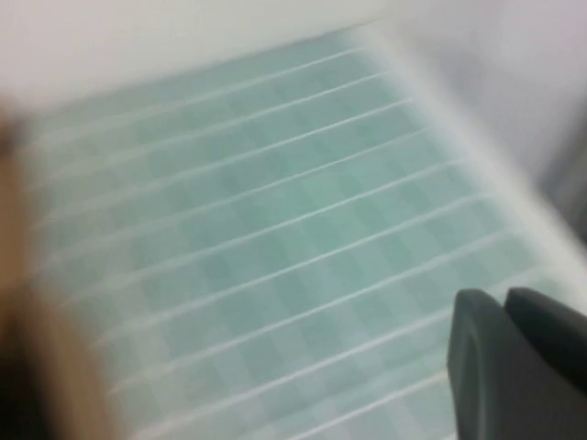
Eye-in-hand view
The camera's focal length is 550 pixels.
If I'm looking through this camera, how far away is point [141, 226]?
A) 463 mm B) 275 mm C) 164 mm D) 779 mm
A)

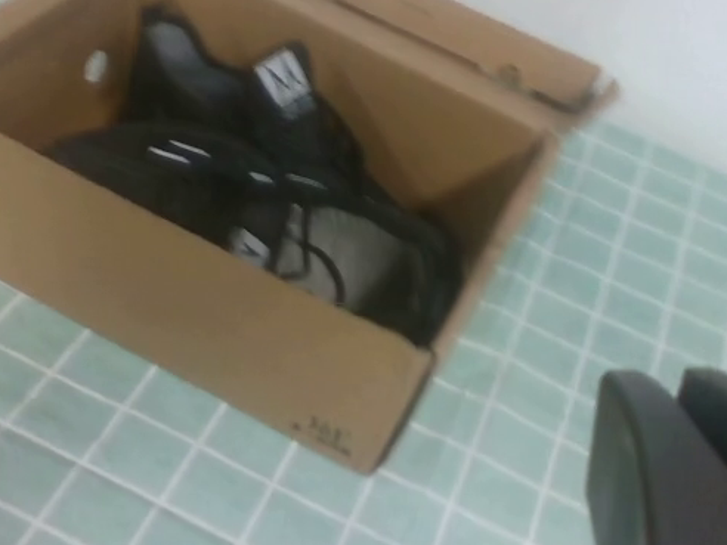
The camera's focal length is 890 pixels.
If I'm looking through this camera, how far away is point [723, 228]?
A) 235 mm B) 505 mm C) 739 mm D) 344 mm
C)

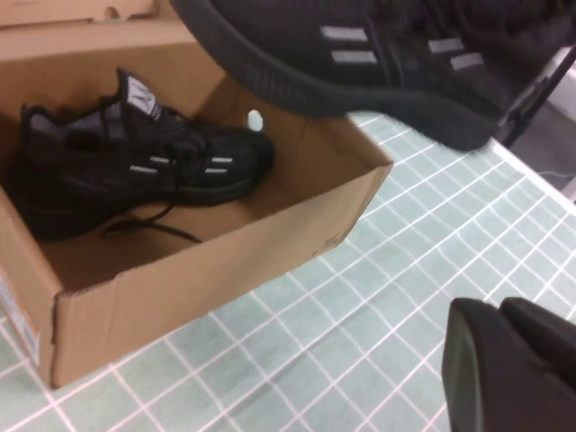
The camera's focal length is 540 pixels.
If I'm looking through this camera, how far away is point [574, 306]?
A) 1127 mm B) 622 mm
B)

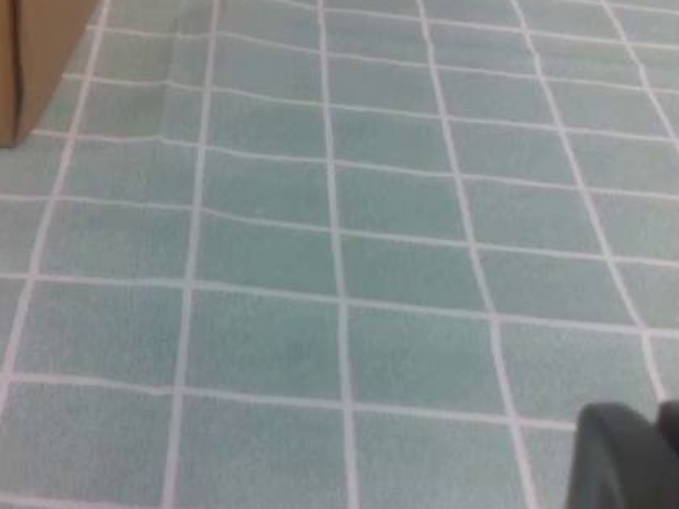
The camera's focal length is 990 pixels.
If I'm looking through this camera, how far away is point [36, 225]?
A) 483 mm B) 324 mm
B)

